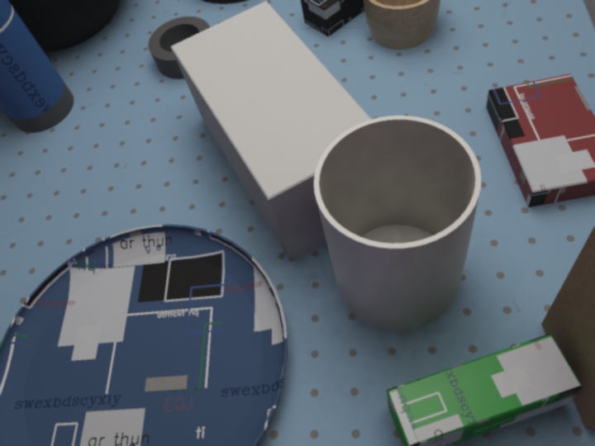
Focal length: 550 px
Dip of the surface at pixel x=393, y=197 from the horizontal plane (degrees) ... 89 degrees
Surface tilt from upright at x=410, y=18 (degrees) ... 1 degree
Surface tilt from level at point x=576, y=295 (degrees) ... 90 degrees
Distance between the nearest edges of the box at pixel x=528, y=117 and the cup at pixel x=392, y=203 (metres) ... 0.05 m
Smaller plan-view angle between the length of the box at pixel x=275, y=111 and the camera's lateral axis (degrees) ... 62 degrees
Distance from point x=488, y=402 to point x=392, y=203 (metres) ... 0.12 m
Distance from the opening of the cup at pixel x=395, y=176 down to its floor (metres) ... 0.09 m
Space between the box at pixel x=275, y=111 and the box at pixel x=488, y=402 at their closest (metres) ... 0.10 m
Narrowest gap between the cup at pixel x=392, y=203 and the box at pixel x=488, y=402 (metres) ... 0.03 m
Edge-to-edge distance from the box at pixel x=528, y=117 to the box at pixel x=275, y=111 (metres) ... 0.08 m
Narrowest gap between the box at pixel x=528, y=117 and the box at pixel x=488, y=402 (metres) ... 0.09 m
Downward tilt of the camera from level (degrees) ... 56 degrees
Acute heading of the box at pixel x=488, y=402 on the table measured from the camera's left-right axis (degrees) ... 16 degrees
